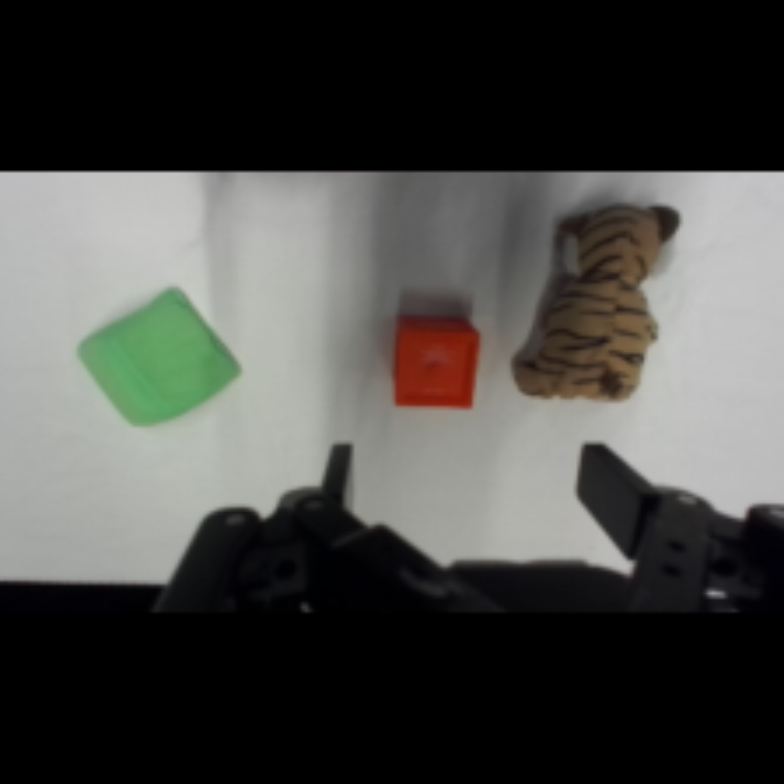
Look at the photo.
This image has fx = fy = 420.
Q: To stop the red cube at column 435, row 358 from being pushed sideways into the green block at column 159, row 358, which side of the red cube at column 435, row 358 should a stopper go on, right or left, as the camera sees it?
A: left
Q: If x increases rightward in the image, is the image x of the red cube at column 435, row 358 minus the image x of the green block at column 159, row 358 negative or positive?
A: positive
